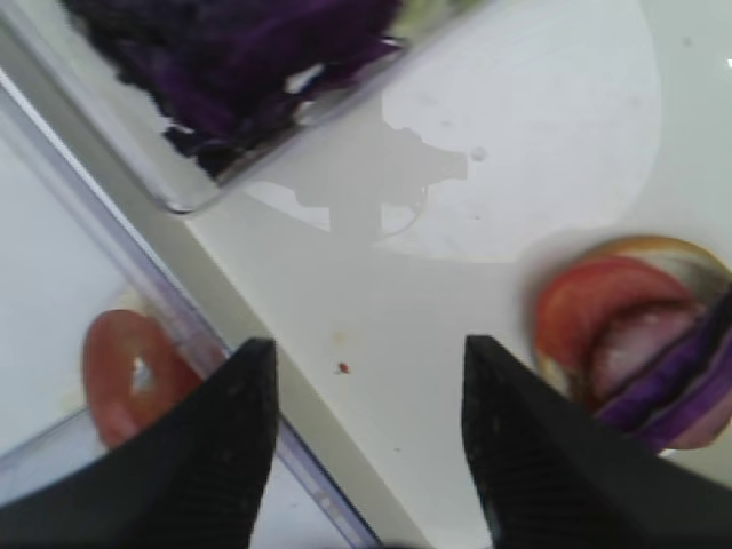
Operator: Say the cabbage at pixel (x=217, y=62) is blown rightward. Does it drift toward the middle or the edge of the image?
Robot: the middle
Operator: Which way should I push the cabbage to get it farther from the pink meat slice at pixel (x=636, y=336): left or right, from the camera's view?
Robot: left
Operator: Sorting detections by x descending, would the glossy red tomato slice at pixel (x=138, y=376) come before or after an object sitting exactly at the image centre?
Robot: after
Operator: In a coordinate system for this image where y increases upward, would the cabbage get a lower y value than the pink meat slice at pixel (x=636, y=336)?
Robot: no
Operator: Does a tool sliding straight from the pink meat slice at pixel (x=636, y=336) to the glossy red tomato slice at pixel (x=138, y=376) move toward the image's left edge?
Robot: yes
